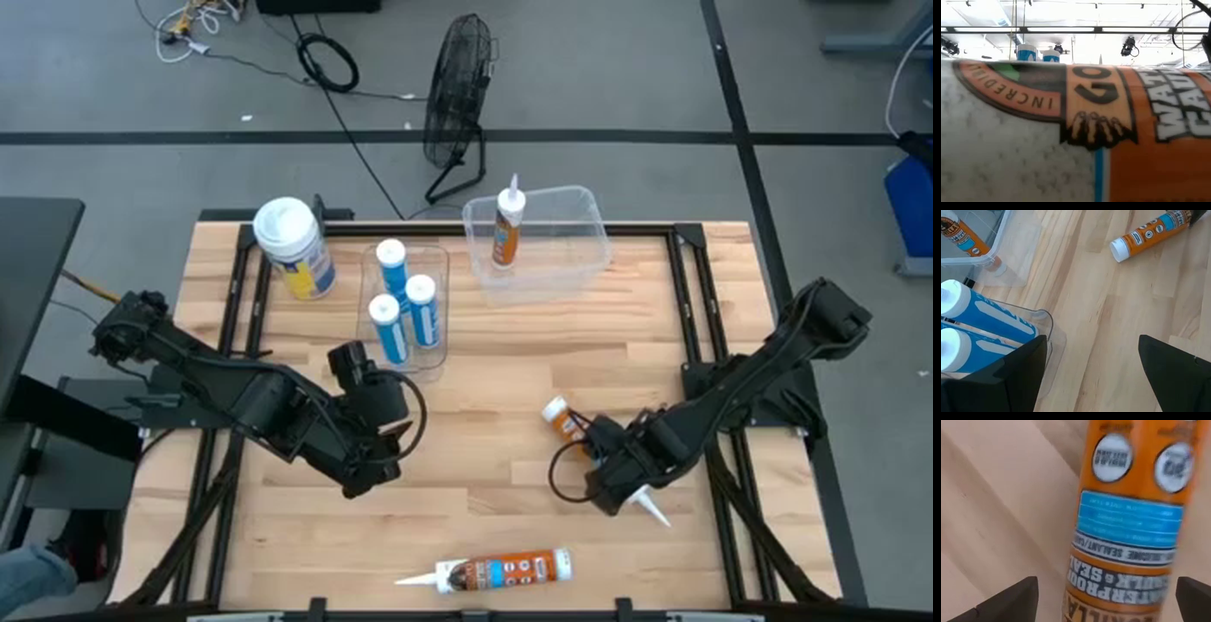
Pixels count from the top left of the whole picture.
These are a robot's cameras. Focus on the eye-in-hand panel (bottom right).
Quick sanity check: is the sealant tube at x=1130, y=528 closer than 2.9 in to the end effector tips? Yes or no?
Yes

